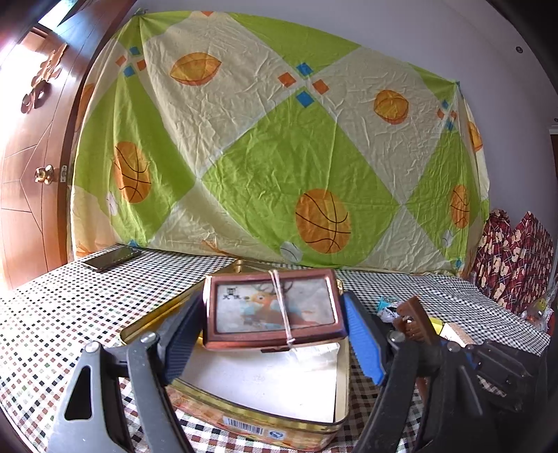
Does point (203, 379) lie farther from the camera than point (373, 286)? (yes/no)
No.

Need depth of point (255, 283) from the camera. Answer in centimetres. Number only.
11.0

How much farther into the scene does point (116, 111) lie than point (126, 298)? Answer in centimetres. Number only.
12.1

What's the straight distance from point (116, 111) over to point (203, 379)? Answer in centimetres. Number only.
65.5

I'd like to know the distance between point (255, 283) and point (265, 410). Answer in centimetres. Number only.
12.5

